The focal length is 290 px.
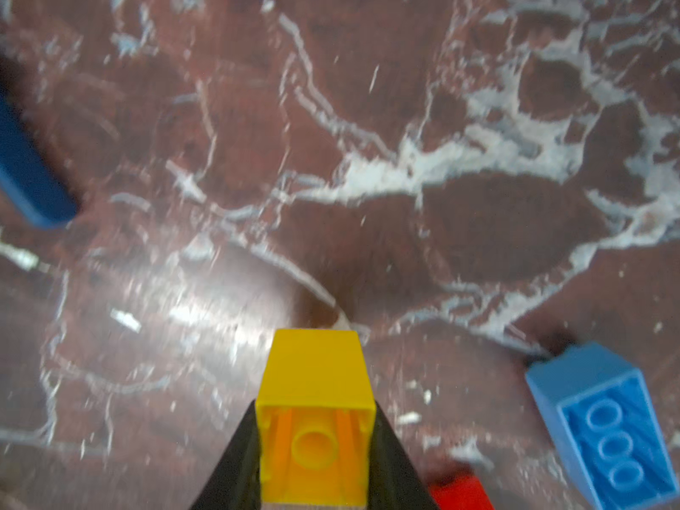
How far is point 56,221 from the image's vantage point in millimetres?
100

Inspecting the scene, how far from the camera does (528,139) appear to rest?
0.390 ft

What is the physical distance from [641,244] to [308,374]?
148mm

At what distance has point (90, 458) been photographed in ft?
0.467

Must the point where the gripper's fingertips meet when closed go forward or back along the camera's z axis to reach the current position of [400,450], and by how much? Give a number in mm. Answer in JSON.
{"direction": "back", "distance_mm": 21}

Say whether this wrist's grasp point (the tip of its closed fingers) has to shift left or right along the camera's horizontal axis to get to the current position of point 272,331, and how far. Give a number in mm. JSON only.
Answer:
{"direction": "left", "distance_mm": 23}

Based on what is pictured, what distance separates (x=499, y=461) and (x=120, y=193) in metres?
0.218

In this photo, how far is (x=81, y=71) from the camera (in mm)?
99

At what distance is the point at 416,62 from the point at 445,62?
0.035 ft

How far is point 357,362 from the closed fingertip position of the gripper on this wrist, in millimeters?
21

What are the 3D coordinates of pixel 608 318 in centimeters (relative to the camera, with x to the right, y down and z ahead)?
(12.0, 2.7, 14.2)

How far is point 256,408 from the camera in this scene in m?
0.077

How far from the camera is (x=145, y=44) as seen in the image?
0.099m

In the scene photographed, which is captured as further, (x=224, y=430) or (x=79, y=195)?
(x=224, y=430)

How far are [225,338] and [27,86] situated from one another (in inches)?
4.83

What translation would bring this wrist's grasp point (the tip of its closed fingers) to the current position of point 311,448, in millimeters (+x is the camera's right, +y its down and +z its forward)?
(0, 3, -13)

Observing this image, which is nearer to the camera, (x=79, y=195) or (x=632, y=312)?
(x=79, y=195)

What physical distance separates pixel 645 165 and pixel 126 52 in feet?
0.674

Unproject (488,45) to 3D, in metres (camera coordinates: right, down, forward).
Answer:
(0.054, -0.071, 0.109)

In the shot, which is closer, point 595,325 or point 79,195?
point 79,195

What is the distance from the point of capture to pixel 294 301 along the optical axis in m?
0.129

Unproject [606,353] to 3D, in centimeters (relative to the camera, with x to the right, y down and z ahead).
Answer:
(11.0, 3.8, 13.1)

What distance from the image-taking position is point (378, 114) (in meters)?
0.112

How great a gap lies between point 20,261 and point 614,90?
253 millimetres

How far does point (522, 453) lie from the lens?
0.158m
